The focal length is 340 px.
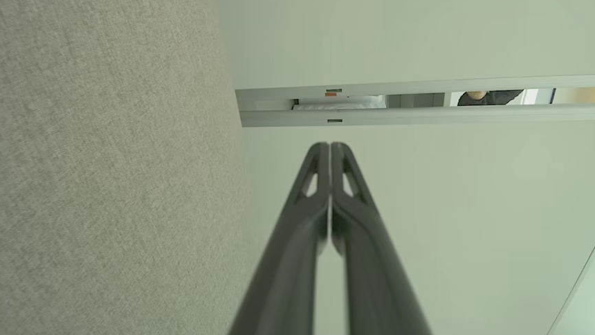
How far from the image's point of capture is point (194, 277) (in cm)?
31.5

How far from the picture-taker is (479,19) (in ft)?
1.945

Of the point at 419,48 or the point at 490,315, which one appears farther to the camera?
the point at 490,315

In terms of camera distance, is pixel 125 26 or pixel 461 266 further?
pixel 461 266

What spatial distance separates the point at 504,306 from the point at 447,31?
3.209 feet

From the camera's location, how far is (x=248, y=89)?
760 mm

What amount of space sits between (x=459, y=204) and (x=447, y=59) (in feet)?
1.395

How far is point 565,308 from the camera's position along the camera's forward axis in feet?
3.727

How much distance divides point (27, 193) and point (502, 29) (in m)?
0.734

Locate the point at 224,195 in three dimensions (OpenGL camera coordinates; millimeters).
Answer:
(-80, -30, -387)

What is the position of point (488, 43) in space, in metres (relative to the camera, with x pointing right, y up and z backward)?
(0.378, 0.245, -0.616)

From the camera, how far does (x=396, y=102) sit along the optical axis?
0.748 m

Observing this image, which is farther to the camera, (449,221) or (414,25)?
(449,221)

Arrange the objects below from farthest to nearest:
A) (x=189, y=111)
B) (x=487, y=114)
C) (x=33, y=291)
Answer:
(x=487, y=114), (x=189, y=111), (x=33, y=291)

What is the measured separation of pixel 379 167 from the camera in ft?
2.782

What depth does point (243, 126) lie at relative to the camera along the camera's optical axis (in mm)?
816

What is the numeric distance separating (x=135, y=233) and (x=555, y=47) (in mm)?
770

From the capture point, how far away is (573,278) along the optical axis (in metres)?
1.018

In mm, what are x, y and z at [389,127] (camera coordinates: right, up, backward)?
(220, 96, -779)

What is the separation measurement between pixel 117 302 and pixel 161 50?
178mm

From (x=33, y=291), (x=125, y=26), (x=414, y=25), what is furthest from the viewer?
(x=414, y=25)

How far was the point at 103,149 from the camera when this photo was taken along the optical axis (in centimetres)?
20.3

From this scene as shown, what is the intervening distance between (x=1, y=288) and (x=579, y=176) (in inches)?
42.29
